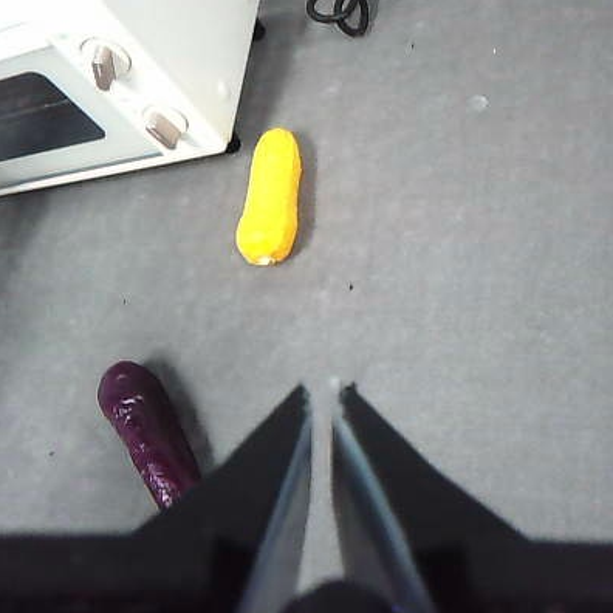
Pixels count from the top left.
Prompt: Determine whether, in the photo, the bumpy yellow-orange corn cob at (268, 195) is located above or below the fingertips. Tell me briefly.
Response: In the photo, the bumpy yellow-orange corn cob at (268, 195) is above the fingertips.

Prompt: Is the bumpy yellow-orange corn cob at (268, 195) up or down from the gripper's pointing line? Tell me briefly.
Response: Go down.

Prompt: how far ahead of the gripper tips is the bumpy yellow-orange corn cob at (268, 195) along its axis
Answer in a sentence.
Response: Projected onto the approach axis, the distance from the fingertips to the bumpy yellow-orange corn cob at (268, 195) comes to 0.418 m.

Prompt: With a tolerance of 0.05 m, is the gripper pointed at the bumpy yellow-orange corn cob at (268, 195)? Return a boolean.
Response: False

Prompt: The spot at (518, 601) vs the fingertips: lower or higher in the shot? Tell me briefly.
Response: In the shot, the spot at (518, 601) appears lower than the fingertips.

